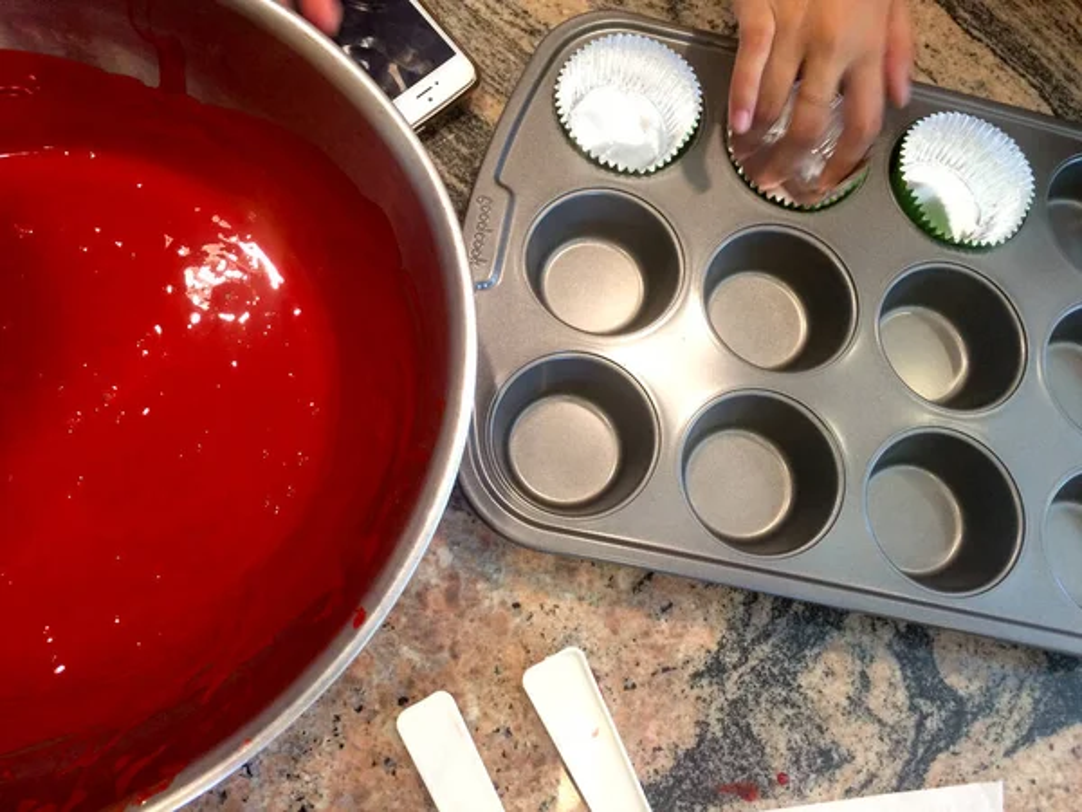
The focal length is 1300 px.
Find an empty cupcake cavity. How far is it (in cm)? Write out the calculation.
Location: (574, 435)
Opposite edges: (496, 401), (650, 468)
Size in the image = √((650 − 496)² + (468 − 401)²) = 168 px
True size ≈ 7.1 cm
Depth = focal length × true size / size in the image = 1300 × 7.1 / 168 = 54.9 cm
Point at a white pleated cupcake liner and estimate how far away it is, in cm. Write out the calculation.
Location: (965, 179)
Opposite edges: (909, 129), (1017, 230)
Size in the image = √((1017 − 909)² + (230 − 129)²) = 148 px
True size ≈ 6.6 cm
Depth = focal length × true size / size in the image = 1300 × 6.6 / 148 = 58.0 cm
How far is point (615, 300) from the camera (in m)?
0.576
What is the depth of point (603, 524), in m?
0.507
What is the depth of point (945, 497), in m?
0.575
